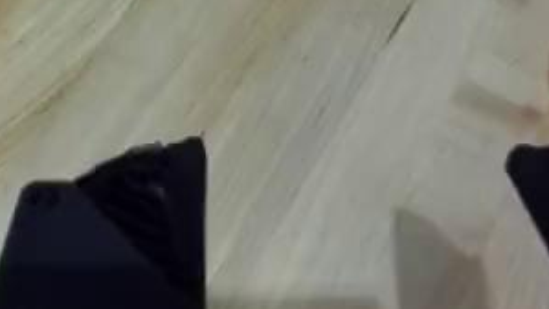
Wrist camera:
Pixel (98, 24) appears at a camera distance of 37 centimetres.
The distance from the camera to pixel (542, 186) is 17 centimetres.
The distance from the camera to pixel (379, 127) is 36 centimetres.
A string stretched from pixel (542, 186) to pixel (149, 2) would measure 27 centimetres.
